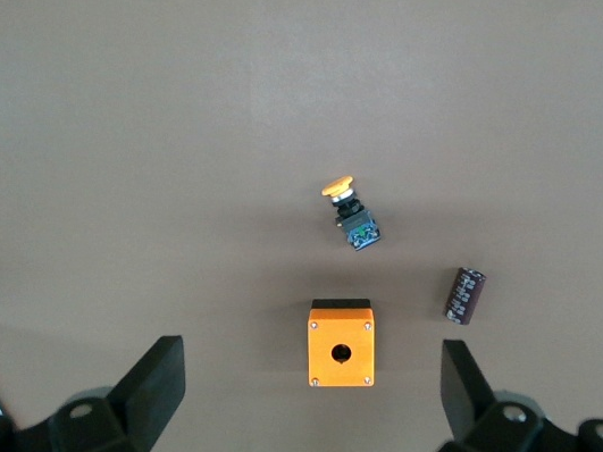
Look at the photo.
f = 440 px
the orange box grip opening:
2.8 in.
